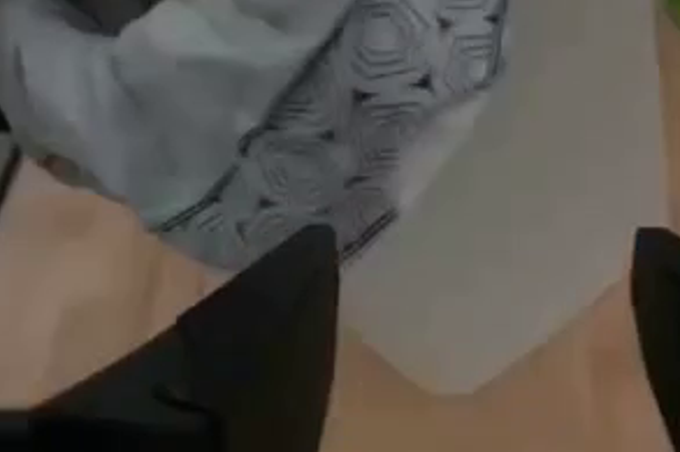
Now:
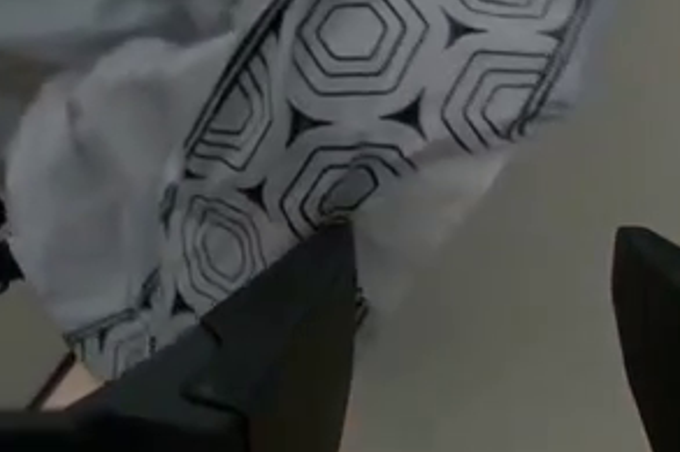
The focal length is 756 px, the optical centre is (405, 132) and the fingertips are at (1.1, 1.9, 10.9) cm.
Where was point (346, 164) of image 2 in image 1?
[388, 116]
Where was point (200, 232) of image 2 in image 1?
[277, 159]
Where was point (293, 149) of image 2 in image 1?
[356, 112]
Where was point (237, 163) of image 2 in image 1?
[312, 121]
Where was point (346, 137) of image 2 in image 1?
[387, 101]
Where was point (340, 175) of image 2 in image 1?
[385, 124]
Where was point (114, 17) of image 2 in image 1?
out of view
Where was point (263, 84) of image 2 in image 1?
[328, 76]
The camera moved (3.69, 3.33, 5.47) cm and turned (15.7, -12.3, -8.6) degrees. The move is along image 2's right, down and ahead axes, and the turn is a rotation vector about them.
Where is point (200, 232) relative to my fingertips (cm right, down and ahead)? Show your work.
Same point in image 1: (277, 159)
Lens distortion: small
With the camera's turn undone = (277, 159) rotated by (-15.7, 12.3, 8.6) degrees = (420, 364)
Disparity in x = 420 - 200 = 220 px
Pixels from centre = 420 - 405 = 15 px
Depth = (focal length * move right - pixels from centre * move ahead) / disparity = (756 * 3.69 - 15 * 5.47) / 220 = (2789.64 - 82.05) / 220 = 2707.59 / 220 = 12.3 cm
Right of the camera = (x - centre x) * depth / focal length = (200 - 405) * 12.3 / 756 = -3.3 cm
Down from the camera = (y - centre y) * depth / focal length = (232 - 132) * 12.3 / 756 = 1.6 cm
From the fingertips = (right, down, depth) - fingertips = (-3.3, 1.6, 12.3) - (1.1, 1.9, 10.9) = (-4.4, -0.3, 1.4) cm
If I closed now, would that point be between the fingertips? maybe
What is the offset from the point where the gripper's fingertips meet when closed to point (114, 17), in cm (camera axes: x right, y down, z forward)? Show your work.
Same point in image 1: out of view, so can't triangulate
Depth ~ 23.8 cm
Right of the camera = (x - centre x) * depth / focal length = (114 - 405) * 23.8 / 756 = -9.2 cm
Down from the camera = (y - centre y) * depth / focal length = (17 - 132) * 23.8 / 756 = -3.6 cm
From the fingertips = (right, down, depth) - fingertips = (-9.2, -3.6, 23.8) - (1.1, 1.9, 10.9) = (-10.3, -5.5, 12.9) cm
If I closed now, would that point be between the fingertips? no
